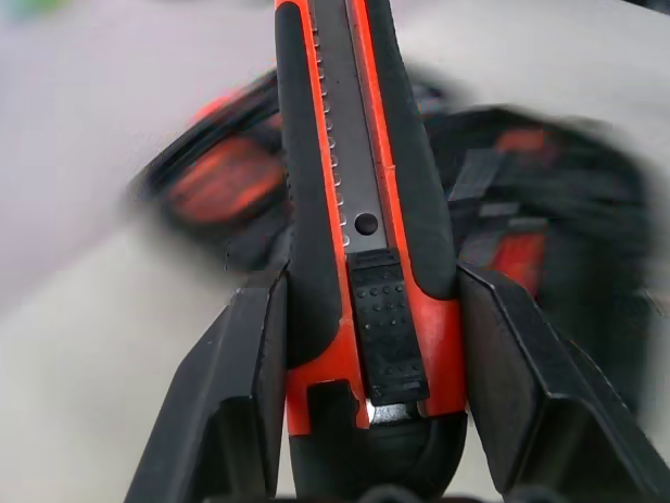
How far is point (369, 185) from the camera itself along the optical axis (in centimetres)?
10.0

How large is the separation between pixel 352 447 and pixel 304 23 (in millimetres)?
107

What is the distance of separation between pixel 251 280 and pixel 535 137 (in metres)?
0.312

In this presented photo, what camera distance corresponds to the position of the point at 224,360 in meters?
0.064

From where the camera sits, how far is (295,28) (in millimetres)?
117

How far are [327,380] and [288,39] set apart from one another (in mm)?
90

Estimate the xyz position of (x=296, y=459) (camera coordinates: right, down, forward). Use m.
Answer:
(-0.008, 0.041, 0.084)

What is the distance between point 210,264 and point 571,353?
0.188 m

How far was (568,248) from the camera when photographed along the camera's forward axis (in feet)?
0.850

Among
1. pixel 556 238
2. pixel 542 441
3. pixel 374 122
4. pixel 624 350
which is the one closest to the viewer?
pixel 542 441

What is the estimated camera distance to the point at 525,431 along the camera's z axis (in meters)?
0.063

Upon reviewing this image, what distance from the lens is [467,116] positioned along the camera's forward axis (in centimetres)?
33.3

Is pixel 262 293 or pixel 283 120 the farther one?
pixel 283 120

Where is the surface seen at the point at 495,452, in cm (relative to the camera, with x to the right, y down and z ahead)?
(2.7, 3.4, 7.1)

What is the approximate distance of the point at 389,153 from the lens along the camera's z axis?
0.102 m

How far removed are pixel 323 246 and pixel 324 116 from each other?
1.38 inches

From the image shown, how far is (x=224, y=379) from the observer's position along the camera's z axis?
0.061 metres

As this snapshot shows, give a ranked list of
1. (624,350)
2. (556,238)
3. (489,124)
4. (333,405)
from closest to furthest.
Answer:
(333,405) < (624,350) < (556,238) < (489,124)

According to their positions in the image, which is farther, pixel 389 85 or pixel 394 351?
pixel 389 85

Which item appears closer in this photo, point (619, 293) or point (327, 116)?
point (327, 116)

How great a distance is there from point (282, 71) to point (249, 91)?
0.219 m

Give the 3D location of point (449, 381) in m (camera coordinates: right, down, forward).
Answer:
(0.022, 0.026, 0.083)

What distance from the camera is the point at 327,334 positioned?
86 millimetres
